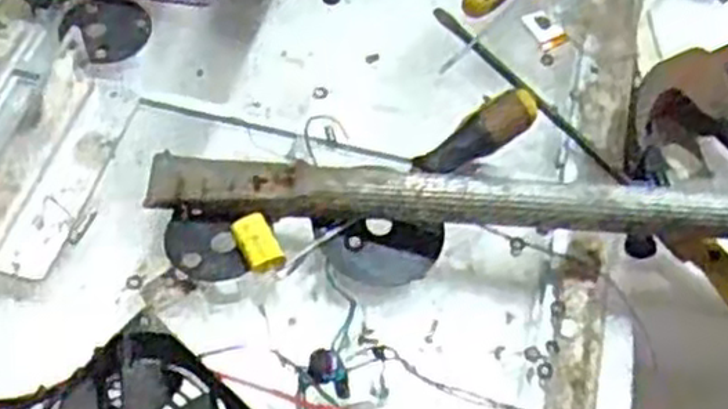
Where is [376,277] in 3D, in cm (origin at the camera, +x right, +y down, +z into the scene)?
(0.6, 3.8, 50.5)

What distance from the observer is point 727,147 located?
56.0 centimetres

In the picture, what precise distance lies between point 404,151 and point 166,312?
0.164 metres

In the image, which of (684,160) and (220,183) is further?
(684,160)

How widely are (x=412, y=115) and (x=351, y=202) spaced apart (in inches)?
3.79

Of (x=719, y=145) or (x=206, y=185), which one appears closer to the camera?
(x=206, y=185)

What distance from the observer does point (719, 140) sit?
561 mm

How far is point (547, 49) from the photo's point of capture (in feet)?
1.983

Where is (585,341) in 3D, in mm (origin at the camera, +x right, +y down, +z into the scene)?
(111, 69, 491)

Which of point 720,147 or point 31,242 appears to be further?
point 720,147

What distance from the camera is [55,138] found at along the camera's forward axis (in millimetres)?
547

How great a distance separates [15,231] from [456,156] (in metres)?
0.241

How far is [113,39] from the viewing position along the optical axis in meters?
0.596

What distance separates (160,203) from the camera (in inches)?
20.20

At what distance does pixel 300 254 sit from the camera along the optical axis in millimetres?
505

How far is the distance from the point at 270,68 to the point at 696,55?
0.855 feet

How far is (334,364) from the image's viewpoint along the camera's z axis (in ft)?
1.553

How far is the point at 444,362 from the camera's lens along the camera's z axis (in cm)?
48.0

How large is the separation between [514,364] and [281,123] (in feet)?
0.648

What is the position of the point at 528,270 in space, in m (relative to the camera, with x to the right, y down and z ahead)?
(0.088, 0.035, 0.521)

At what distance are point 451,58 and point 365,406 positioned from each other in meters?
0.233
